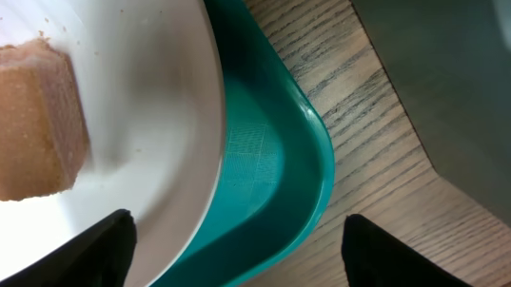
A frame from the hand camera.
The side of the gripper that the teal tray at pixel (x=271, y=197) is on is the right.
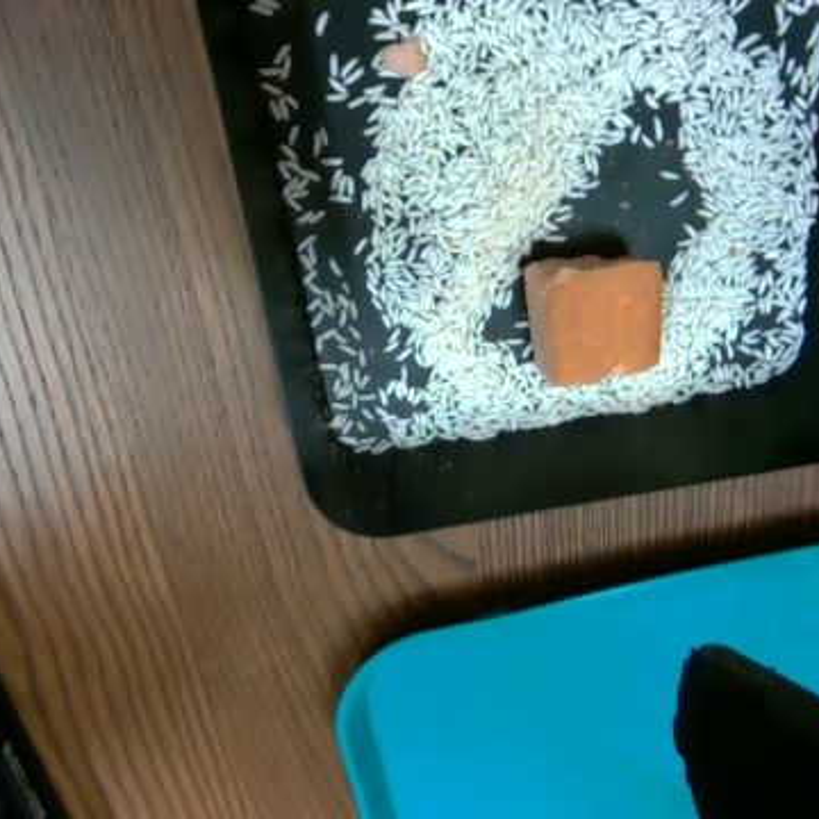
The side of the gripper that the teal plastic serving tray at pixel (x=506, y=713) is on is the right.
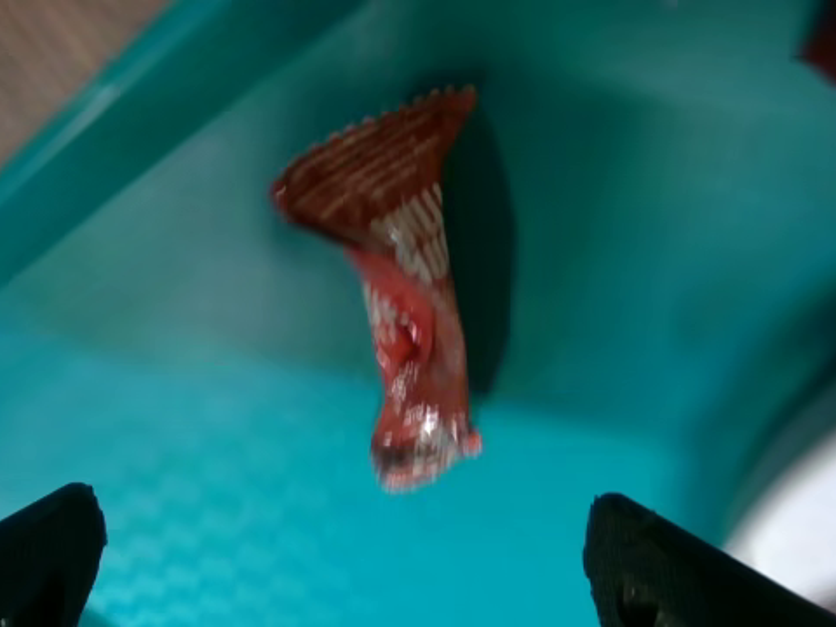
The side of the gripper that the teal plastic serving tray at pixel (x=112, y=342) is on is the left.
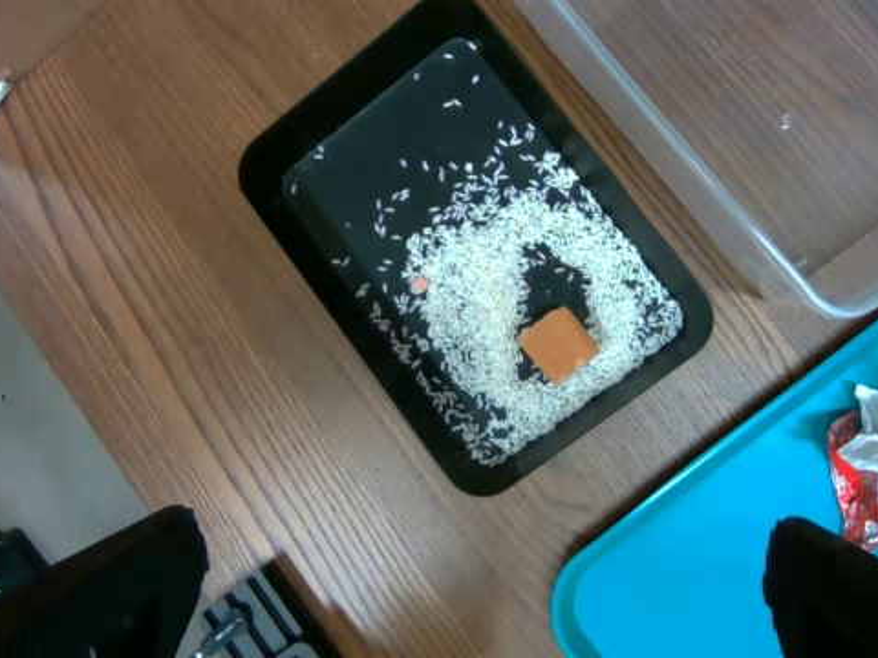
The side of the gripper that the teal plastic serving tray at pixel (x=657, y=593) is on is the right.
